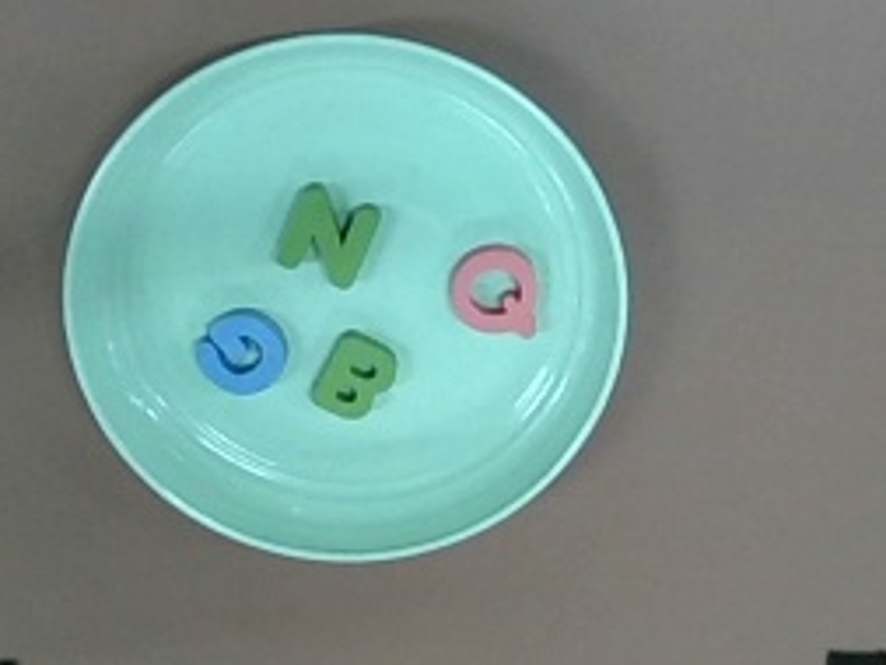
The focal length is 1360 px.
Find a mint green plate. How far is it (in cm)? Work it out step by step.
Location: (411, 131)
Endpoints: (68, 297), (625, 297)
Size in the image = 625 - 68 = 557 px
Actual size ≈ 19.6 cm
Depth = focal length · actual size / size in the image = 1360 · 19.6 / 557 = 47.9 cm
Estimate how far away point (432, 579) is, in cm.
53.7
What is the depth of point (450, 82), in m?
0.47
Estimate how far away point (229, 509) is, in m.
0.50
